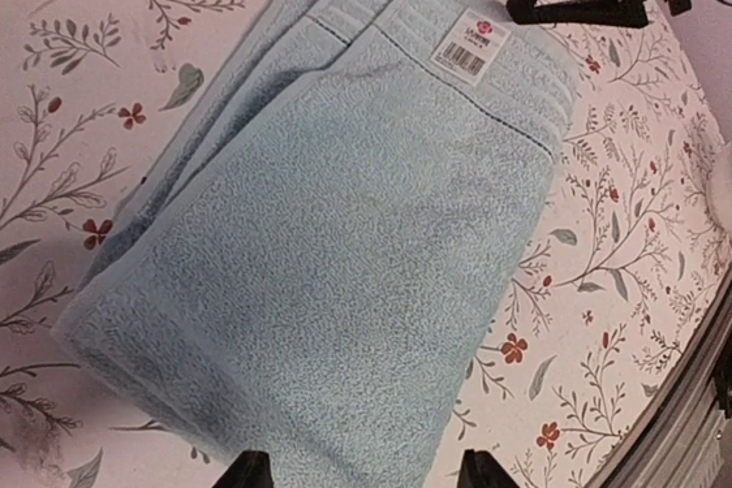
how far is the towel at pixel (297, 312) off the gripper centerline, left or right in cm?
2.8 left

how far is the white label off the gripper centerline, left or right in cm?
5.9 right

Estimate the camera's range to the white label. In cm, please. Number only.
22.9

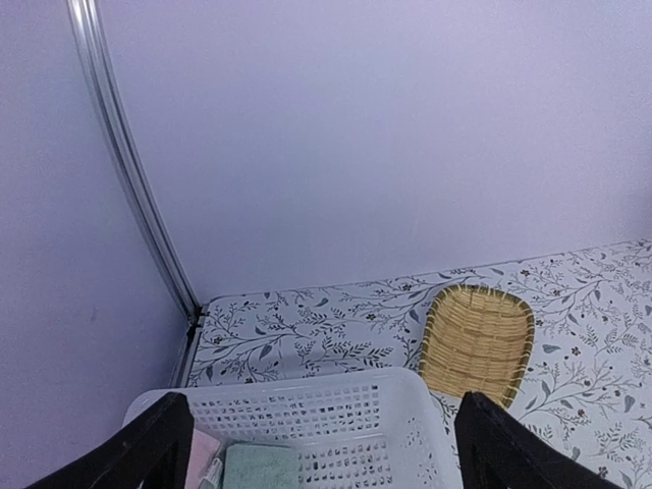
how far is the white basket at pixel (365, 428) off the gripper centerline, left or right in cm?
5.1 right

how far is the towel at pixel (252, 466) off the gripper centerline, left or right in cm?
7.8 left

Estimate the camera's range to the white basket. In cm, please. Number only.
38.2

